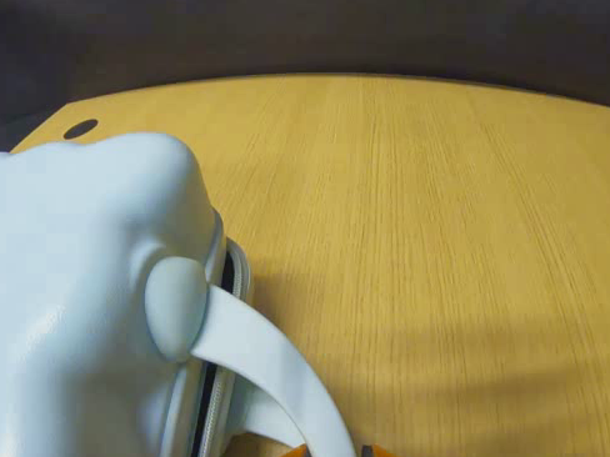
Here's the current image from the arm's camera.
Query: Now determine: pixel 213,194 or the wooden table at pixel 496,259, which is farther from the camera?
Result: Pixel 213,194.
Query: Which is closer: pixel 496,14, pixel 84,95?
Result: Pixel 496,14.
Query: Along the viewing direction, how far away is pixel 73,276? Roughly is fine.
Result: Around 4 inches.
Query: For this image, determine the depth of pixel 401,41. Roughly is fine.
Result: Around 20 inches.
